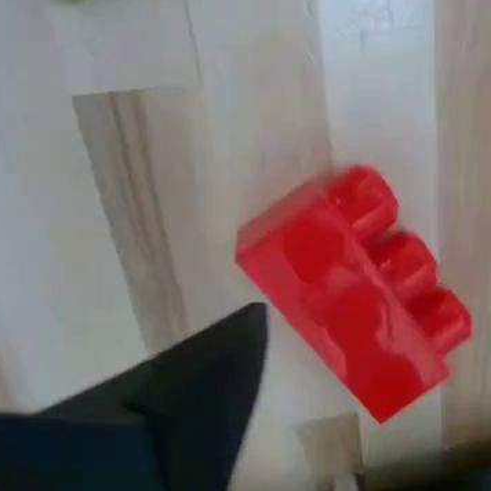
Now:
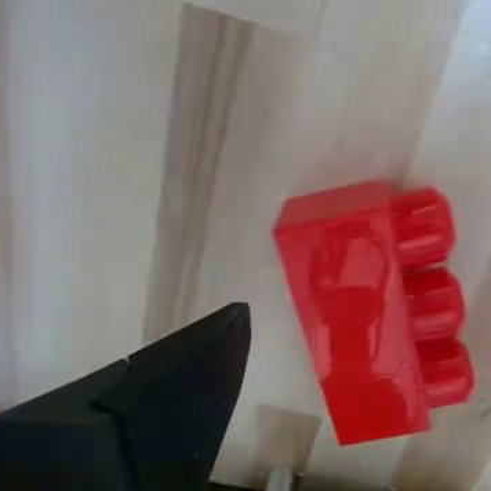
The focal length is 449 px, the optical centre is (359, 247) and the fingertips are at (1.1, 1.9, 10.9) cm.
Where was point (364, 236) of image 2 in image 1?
[317, 230]
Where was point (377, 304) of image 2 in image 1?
[356, 286]
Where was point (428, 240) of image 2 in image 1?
[375, 211]
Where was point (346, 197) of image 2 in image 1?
[289, 202]
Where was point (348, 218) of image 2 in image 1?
[296, 221]
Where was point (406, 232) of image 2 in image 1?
[352, 212]
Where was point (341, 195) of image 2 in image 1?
[284, 202]
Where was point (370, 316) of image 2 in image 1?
[355, 298]
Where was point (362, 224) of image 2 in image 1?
[310, 221]
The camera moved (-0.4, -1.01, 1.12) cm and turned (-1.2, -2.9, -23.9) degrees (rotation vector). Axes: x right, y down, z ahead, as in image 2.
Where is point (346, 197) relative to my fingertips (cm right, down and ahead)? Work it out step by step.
Match in image 1: (289, 202)
Lens distortion: small
With the camera's turn undone = (289, 202) rotated by (1.2, 2.9, 23.9) degrees = (337, 173)
Disparity in y = 173 - 197 = -24 px
Pixels from centre = 173 - 247 = -74 px
Depth = (focal length * move down - pixels from centre * move ahead) / disparity = (449 * (-1.01) - (-74) * 1.12) / (-24) = (-453.49 - (-82.88)) / (-24) = -370.61 / (-24) = 15.4 cm
Right of the camera = (x - centre x) * depth / focal length = (346 - 359) * 15.4 / 449 = -0.4 cm
Down from the camera = (y - centre y) * depth / focal length = (197 - 247) * 15.4 / 449 = -1.7 cm
Offset = (right, down, depth) - fingertips = (-0.4, -1.7, 15.4) - (1.1, 1.9, 10.9) = (-1.5, -3.6, 4.5) cm
Would the fingertips close on that exact spot? no
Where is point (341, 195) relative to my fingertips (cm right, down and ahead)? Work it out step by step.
Match in image 1: (284, 202)
Lens distortion: small
With the camera's turn undone = (284, 202) rotated by (1.2, 2.9, 23.9) degrees = (333, 171)
Disparity in y = 171 - 195 = -24 px
Pixels from centre = 171 - 247 = -76 px
Depth = (focal length * move down - pixels from centre * move ahead) / disparity = (449 * (-1.01) - (-76) * 1.12) / (-24) = (-453.49 - (-85.12)) / (-24) = -368.37 / (-24) = 15.3 cm
Right of the camera = (x - centre x) * depth / focal length = (341 - 359) * 15.3 / 449 = -0.6 cm
Down from the camera = (y - centre y) * depth / focal length = (195 - 247) * 15.3 / 449 = -1.8 cm
Offset = (right, down, depth) - fingertips = (-0.6, -1.8, 15.3) - (1.1, 1.9, 10.9) = (-1.7, -3.7, 4.4) cm
Would the fingertips close on that exact spot? no
